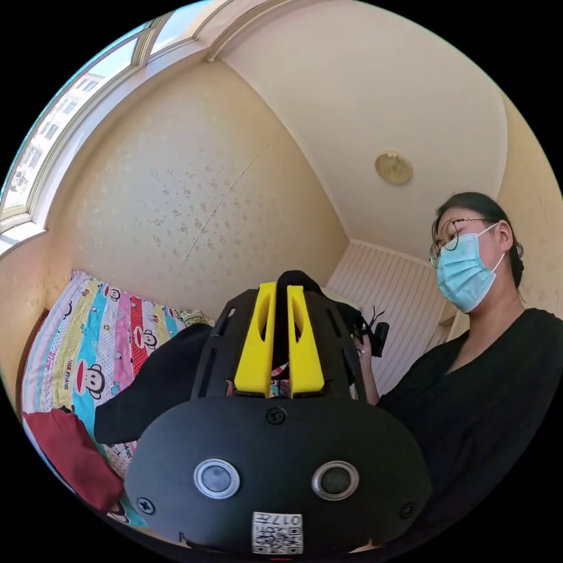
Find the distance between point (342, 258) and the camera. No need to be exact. About 318 cm from the camera.
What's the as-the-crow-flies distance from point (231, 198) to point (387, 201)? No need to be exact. roughly 193 cm
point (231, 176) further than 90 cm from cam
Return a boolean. True
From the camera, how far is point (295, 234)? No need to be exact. About 219 cm from the camera.
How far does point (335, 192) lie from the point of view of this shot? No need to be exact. Maybe 219 cm.
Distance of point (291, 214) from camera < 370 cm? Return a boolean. True
